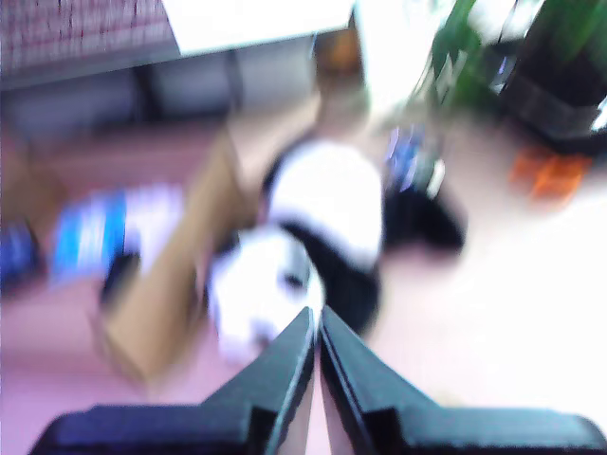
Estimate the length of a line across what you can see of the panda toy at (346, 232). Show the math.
True size ≈ 17.0 cm
Opposite edges: (211, 263), (448, 210)
Size in pixels = √((448 − 211)² + (263 − 210)²) = 243 px
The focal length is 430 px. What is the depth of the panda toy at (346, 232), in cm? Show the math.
Depth = focal length × true size / size in pixels = 430 × 17.0 / 243 = 30.1 cm
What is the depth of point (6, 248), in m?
0.352
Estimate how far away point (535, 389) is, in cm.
22.4
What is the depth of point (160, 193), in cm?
43.0
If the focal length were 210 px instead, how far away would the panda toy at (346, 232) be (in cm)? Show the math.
Depth = focal length × true size / size in pixels = 210 × 17.0 / 243 = 14.7 cm
